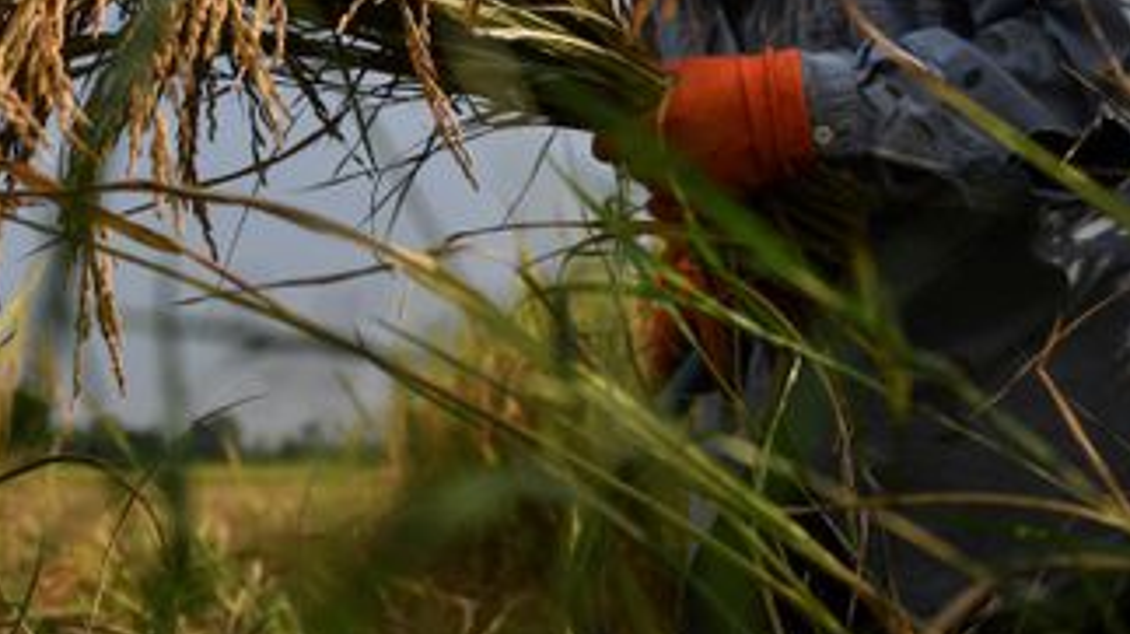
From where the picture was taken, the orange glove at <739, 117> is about 4 feet away.
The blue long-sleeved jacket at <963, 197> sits 4 feet from the camera.
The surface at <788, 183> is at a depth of 4 feet.
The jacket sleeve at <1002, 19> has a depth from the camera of 5 feet.
